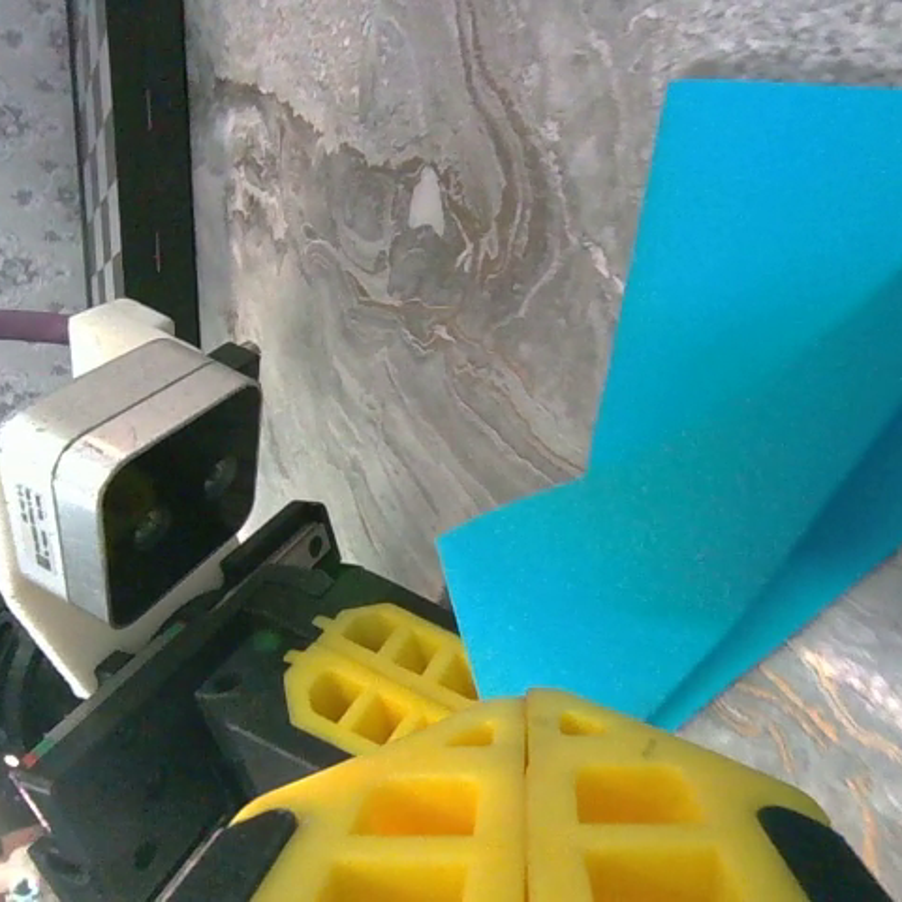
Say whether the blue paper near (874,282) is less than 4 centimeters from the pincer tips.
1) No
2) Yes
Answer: 1)
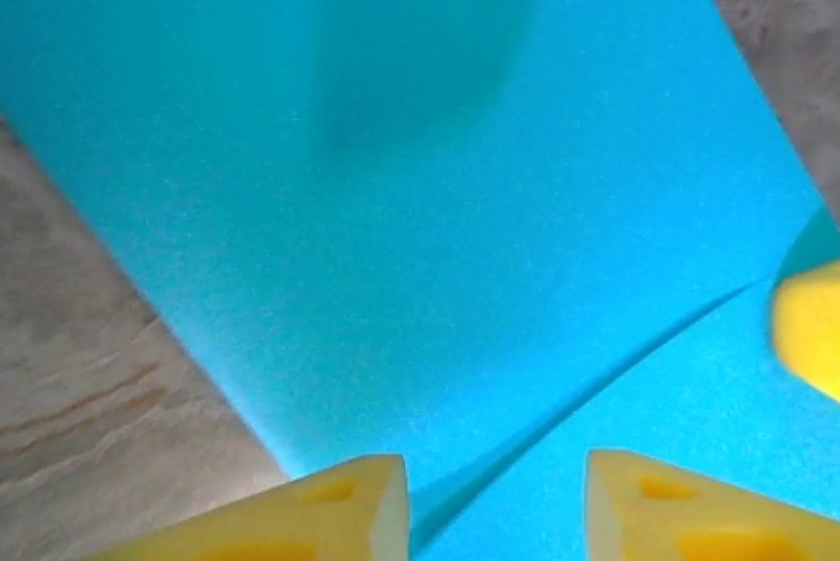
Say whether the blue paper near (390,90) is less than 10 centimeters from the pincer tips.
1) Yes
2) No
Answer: 1)
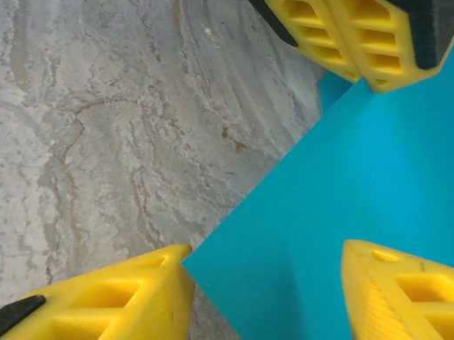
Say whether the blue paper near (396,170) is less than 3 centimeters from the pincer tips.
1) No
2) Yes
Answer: 1)
